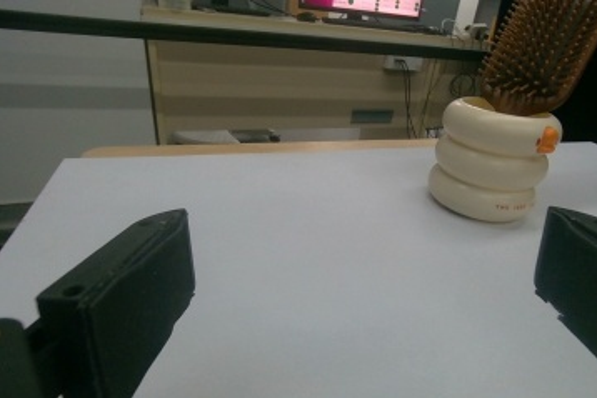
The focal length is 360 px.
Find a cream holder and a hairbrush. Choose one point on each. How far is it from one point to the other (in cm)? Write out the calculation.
Cream holder: at (492, 145), depth ≈ 30.3 cm
Hairbrush: at (552, 29), depth ≈ 31.5 cm
Difference in the image plane ≈ 12.0 cm
Depth difference = 31.5 - 30.3 = 1.2 cm
Distance = √(difference in the image plane² + depth difference²) = √(12.0² + 1.2²) = 12.1 cm
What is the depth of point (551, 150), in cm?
29.7
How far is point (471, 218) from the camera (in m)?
0.341
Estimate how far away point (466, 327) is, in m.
0.217
